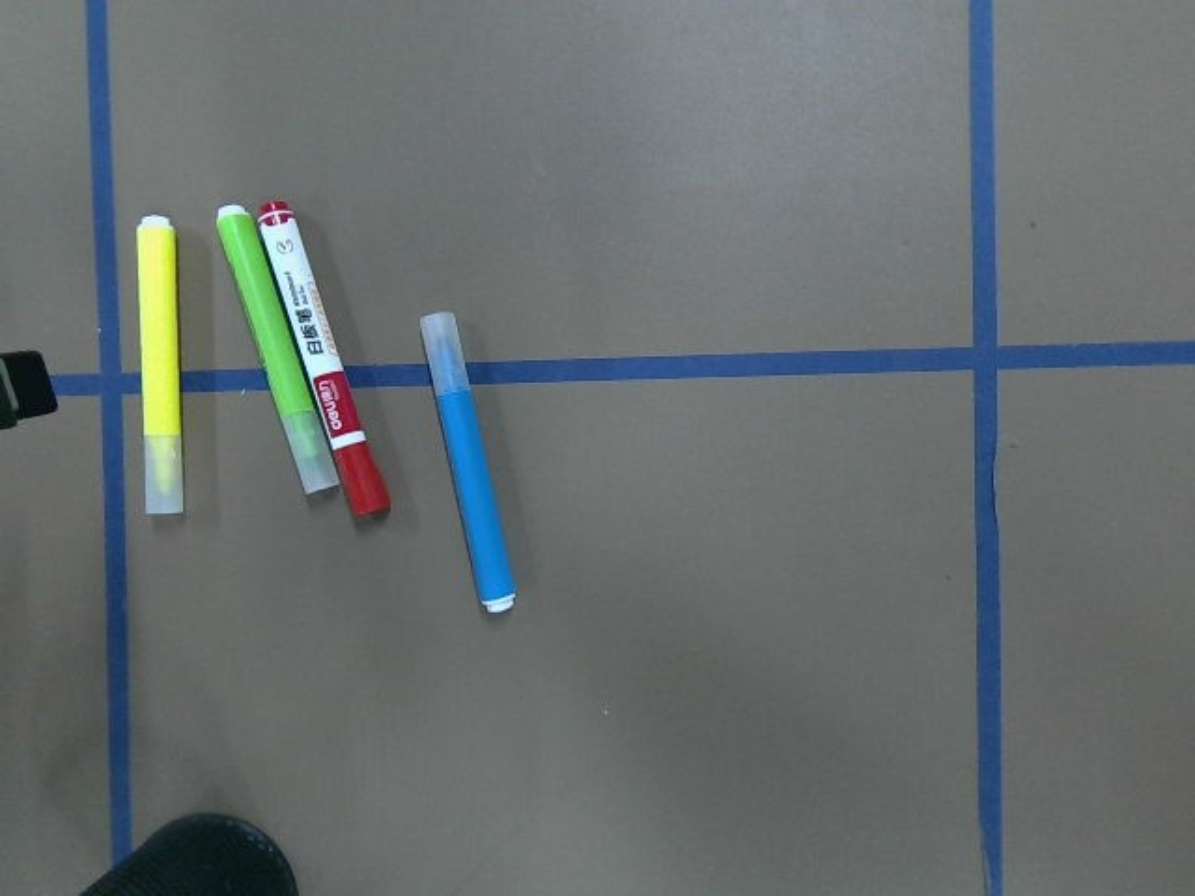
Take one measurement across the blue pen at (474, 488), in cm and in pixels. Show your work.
Physical size ≈ 13.3 cm
Edges: (435, 313), (501, 610)
Size in the image = √((501 − 435)² + (610 − 313)²) = 304 px
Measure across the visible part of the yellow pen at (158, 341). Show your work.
Physical size ≈ 13.4 cm
Edges: (155, 215), (164, 512)
Size in the image = √((164 − 155)² + (512 − 215)²) = 297 px
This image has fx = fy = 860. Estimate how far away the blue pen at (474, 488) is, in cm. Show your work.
Depth = focal length × physical size / size in the image = 860 × 13.3 / 304 = 37.6 cm
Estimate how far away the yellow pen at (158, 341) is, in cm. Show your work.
Depth = focal length × physical size / size in the image = 860 × 13.4 / 297 = 38.8 cm
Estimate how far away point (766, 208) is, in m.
0.380
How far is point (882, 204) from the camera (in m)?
0.376
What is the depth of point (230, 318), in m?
0.397
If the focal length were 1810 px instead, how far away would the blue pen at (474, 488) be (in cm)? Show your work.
Depth = focal length × physical size / size in the image = 1810 × 13.3 / 304 = 79.2 cm
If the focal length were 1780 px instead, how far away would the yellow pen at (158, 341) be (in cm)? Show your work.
Depth = focal length × physical size / size in the image = 1780 × 13.4 / 297 = 80.3 cm
